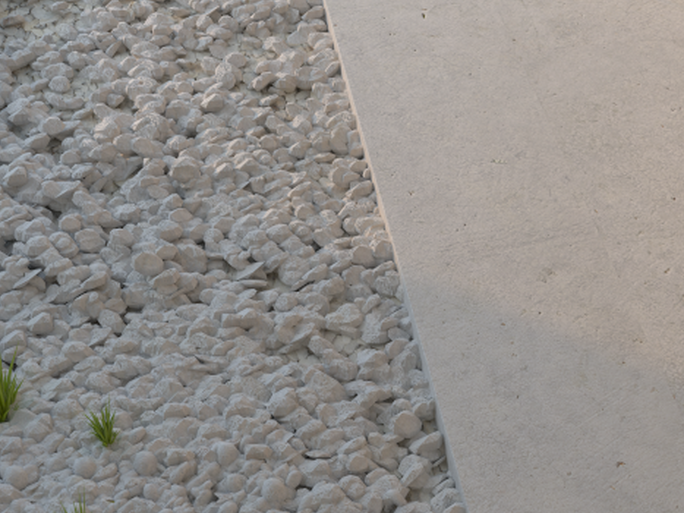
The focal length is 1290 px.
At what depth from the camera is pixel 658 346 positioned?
2267 millimetres

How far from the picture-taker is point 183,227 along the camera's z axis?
251cm

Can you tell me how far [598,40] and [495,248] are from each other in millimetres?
781

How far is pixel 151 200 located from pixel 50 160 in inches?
9.6

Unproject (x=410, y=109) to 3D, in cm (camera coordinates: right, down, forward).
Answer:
(15, -31, 277)

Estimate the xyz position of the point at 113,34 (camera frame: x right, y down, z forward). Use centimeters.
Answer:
(-52, -51, 299)

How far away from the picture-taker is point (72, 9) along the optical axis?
311 centimetres

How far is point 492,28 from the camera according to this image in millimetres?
3006

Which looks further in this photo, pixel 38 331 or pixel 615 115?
pixel 615 115

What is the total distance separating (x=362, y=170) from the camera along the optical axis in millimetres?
2656

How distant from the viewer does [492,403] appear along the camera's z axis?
2.16 m

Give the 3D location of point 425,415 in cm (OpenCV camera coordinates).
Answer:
(14, 27, 218)

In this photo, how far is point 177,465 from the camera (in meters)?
2.07

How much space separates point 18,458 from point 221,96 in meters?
1.04

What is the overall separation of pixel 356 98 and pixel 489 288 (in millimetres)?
626

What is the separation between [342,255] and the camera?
8.07ft

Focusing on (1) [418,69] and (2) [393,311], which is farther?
(1) [418,69]

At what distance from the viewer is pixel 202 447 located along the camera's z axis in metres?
2.09

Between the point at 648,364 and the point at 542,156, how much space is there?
589 millimetres

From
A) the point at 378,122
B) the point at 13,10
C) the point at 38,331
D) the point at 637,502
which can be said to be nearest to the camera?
the point at 637,502

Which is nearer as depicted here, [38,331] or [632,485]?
[632,485]

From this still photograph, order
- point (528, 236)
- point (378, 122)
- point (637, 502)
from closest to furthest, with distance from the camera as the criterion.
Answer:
point (637, 502) < point (528, 236) < point (378, 122)

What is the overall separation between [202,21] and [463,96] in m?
0.66
